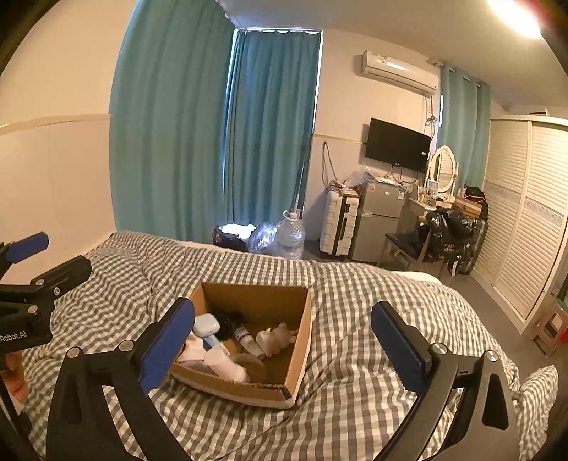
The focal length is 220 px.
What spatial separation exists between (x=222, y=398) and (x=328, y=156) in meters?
2.238

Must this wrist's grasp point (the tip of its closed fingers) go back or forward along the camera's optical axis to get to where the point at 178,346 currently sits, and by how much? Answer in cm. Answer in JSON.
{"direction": "back", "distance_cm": 4.3}

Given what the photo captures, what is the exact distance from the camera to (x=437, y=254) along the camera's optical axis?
46.29 inches

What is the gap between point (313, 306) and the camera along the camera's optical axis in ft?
1.480

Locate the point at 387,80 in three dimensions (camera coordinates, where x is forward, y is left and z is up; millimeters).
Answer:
(1741, -1125, 1717)

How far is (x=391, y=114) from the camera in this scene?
190.5 centimetres

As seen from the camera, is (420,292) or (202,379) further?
(420,292)

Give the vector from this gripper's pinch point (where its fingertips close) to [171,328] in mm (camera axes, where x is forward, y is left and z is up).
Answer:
(-44, 54, -6)

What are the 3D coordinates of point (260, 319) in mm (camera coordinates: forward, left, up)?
(417, 50, -168)

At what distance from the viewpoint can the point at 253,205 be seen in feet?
7.881

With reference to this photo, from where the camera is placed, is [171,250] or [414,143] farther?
[414,143]

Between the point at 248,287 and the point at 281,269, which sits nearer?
the point at 248,287

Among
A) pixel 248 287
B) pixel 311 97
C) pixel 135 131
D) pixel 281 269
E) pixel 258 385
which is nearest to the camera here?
pixel 258 385

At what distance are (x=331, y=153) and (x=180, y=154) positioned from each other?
1.479 meters

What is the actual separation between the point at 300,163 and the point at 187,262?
1.845 meters

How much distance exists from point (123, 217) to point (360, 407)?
121.4cm

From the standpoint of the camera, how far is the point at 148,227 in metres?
1.150

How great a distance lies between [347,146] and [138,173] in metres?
1.930

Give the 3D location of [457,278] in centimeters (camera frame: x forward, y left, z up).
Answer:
(185.6, -194.9, -47.2)

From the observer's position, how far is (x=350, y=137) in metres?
2.059

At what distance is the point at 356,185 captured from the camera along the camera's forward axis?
2.039 m

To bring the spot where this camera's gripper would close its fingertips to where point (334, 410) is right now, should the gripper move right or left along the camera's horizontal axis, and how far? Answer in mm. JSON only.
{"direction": "right", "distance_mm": 62}

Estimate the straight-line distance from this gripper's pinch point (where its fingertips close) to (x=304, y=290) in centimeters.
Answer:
24.1

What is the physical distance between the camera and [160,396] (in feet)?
0.798

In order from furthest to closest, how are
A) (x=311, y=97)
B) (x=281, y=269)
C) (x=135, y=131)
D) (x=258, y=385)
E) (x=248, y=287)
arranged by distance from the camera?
(x=311, y=97) > (x=135, y=131) > (x=281, y=269) > (x=248, y=287) > (x=258, y=385)

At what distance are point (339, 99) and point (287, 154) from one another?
2.741 ft

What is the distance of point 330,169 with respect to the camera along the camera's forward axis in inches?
86.09
